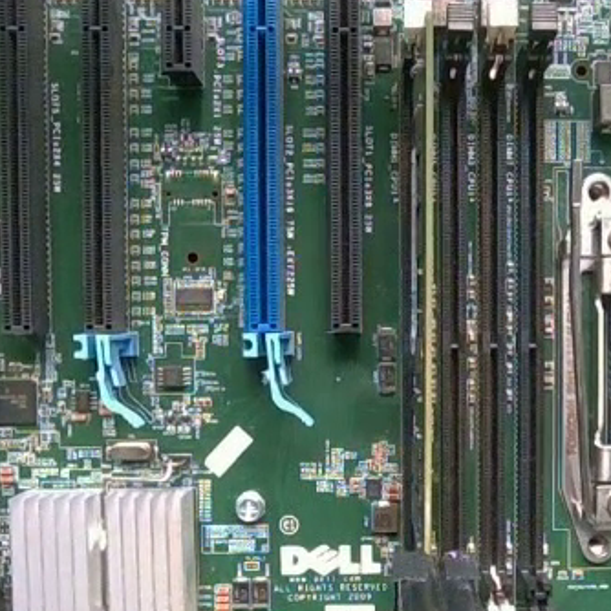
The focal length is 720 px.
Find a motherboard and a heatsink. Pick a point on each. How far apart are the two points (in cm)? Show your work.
Motherboard: at (408, 242), depth ≈ 18.9 cm
Heatsink: at (103, 560), depth ≈ 18.3 cm
Offset across the image ≈ 11.3 cm
Depth offset = 18.9 - 18.3 = 0.6 cm
Distance = √(offset across the image² + depth offset²) = √(11.3² + 0.6²) = 11.3 cm
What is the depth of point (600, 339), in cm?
19.0
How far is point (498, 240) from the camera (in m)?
0.189
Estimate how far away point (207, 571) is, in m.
0.190
